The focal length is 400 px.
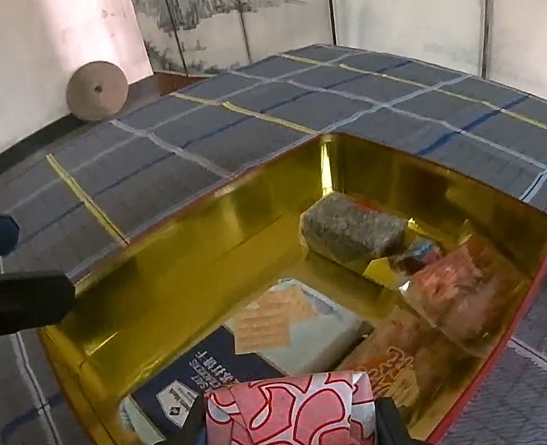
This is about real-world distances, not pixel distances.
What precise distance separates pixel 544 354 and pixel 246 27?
162.9 centimetres

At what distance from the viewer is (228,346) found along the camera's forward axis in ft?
0.61

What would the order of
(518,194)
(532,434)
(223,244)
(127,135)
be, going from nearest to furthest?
(532,434)
(223,244)
(518,194)
(127,135)

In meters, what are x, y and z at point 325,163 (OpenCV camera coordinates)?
(0.037, -0.044, 0.294)

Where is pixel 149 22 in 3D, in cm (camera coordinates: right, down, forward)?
(-69.4, -116.1, 200.3)

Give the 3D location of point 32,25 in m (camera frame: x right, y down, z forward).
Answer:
(-1.695, -1.502, 2.248)

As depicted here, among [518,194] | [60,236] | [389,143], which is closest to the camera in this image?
[518,194]

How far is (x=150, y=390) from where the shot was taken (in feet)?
0.56

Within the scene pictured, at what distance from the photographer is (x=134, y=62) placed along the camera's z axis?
9.429 feet

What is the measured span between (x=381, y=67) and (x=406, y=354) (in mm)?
540

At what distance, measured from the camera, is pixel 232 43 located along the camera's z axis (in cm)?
163.3

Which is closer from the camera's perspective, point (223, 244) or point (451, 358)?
point (451, 358)

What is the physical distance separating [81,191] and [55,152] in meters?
0.18

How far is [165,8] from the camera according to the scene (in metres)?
1.81

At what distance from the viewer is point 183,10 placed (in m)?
1.73

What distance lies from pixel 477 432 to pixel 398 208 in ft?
0.55

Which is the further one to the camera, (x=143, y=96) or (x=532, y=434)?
(x=143, y=96)

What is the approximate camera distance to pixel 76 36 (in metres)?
2.50

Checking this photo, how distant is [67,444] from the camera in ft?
0.55

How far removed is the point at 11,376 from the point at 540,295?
0.34 m

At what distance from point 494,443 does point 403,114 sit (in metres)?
0.37

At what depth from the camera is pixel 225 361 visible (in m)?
0.18

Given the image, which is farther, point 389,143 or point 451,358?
point 389,143
